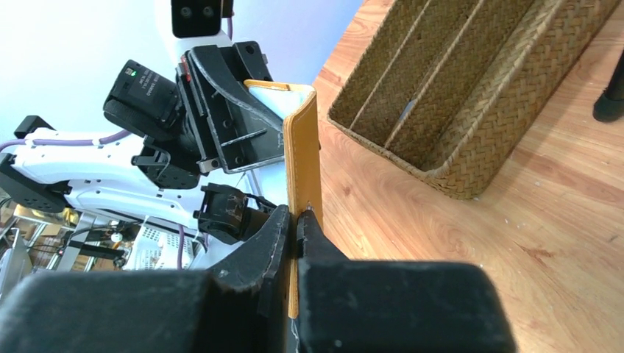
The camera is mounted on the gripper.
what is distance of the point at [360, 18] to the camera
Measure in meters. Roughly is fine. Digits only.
0.67
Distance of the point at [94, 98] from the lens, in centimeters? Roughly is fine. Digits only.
66
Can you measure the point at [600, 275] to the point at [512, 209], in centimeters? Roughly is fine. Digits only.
7
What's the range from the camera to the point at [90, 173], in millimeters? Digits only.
412
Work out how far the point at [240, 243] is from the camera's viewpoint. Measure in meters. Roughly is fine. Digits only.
0.67
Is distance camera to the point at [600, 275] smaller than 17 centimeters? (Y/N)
N
